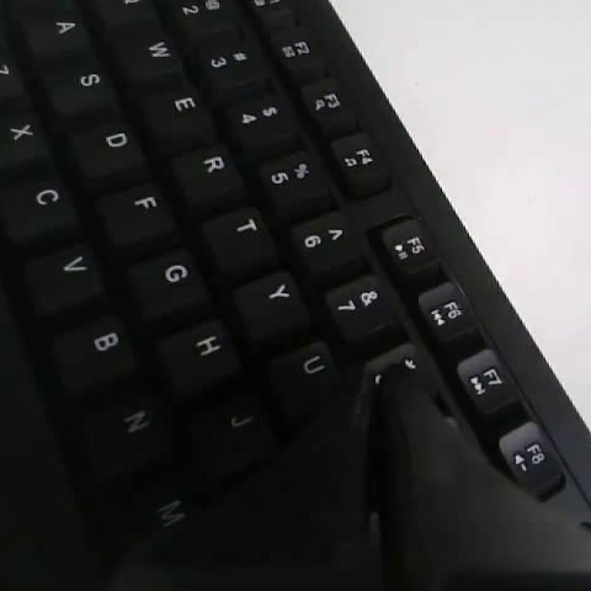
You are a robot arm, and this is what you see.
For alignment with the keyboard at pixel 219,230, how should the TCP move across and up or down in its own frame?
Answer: Left 3.6 centimetres and up 3.2 centimetres.
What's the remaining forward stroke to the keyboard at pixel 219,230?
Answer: About 3.8 centimetres.
